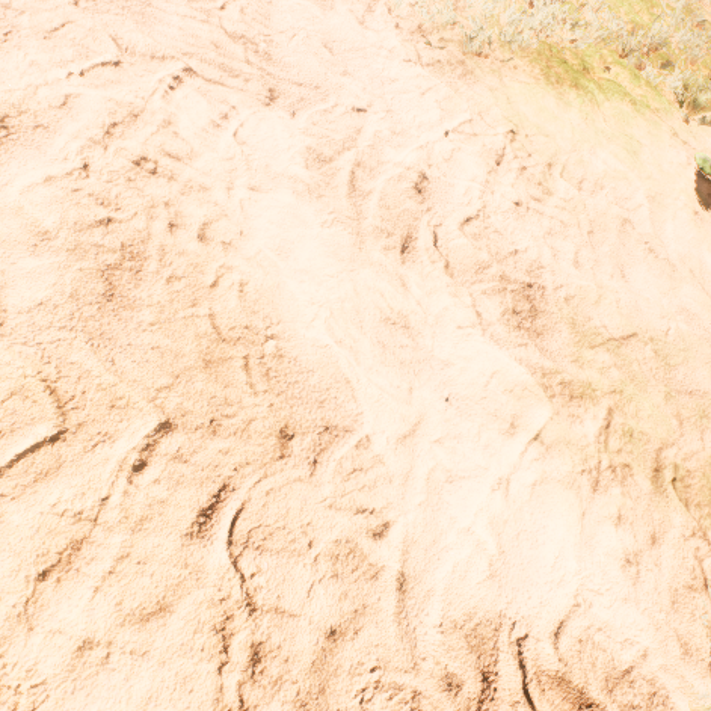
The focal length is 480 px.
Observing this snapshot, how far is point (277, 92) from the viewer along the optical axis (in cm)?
199

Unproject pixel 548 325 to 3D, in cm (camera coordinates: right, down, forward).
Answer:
(72, -11, 174)

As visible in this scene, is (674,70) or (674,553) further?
(674,70)

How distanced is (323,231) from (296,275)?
20 centimetres

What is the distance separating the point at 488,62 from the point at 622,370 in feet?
5.65

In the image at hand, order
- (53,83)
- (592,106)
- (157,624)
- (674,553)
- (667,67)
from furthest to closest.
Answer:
(667,67), (592,106), (53,83), (674,553), (157,624)

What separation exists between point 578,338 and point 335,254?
3.06 feet

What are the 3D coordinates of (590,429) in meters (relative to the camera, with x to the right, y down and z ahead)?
(0.79, 0.25, 1.54)

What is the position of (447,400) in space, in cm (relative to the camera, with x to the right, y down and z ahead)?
(30, 14, 151)

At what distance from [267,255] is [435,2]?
1.90 meters

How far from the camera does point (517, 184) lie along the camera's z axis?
2017 mm

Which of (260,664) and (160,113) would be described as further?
(160,113)

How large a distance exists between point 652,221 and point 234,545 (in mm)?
2194

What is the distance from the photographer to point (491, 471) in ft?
4.63

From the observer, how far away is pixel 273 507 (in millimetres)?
1261

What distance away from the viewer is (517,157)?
209cm

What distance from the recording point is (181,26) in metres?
2.04

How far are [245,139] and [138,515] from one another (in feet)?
4.43

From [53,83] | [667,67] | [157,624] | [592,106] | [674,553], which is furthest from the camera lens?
[667,67]

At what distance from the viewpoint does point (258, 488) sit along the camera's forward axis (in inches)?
50.4

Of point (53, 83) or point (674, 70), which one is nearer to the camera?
point (53, 83)

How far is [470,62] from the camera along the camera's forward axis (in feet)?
7.81

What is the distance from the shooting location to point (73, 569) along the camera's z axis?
1129 millimetres
